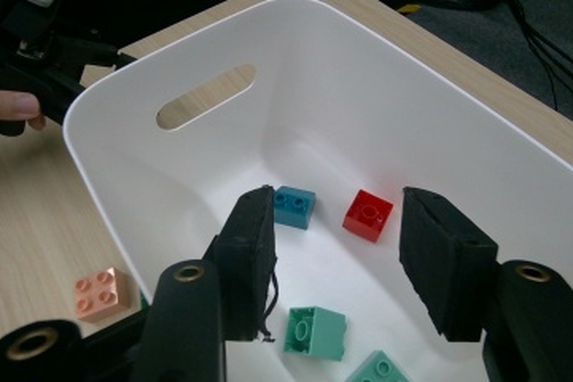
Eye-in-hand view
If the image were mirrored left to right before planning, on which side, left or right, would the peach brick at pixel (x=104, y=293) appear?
right
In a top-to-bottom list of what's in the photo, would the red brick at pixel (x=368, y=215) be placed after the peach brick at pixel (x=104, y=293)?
no
